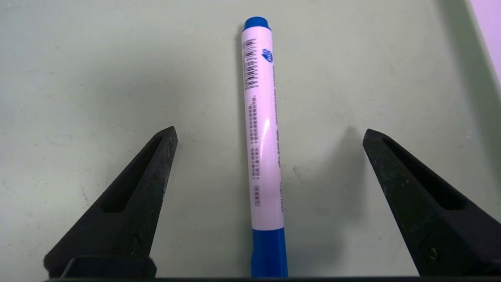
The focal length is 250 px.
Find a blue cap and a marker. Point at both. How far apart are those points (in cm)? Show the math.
Blue cap: pixel (256, 20), depth ≈ 12.9 cm
Marker: pixel (268, 263), depth ≈ 11.4 cm
Gap across the image ≈ 11.7 cm
Depth gap = 12.9 − 11.4 = 1.5 cm
Distance = √(gap across the image² + depth gap²) = √(11.7² + 1.5²) = 11.8 cm
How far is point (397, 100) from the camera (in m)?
0.137
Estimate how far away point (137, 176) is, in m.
0.089
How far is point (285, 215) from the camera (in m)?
0.129
